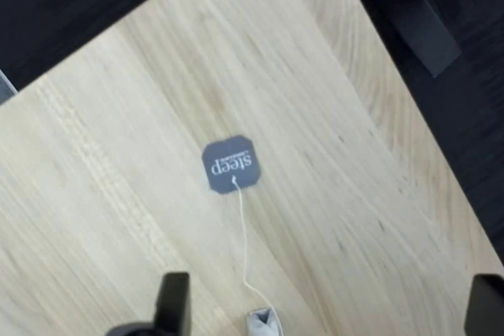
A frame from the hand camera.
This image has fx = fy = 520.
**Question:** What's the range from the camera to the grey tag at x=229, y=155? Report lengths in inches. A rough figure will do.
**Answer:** 11 in.

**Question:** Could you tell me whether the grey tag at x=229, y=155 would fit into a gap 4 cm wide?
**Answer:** Yes.

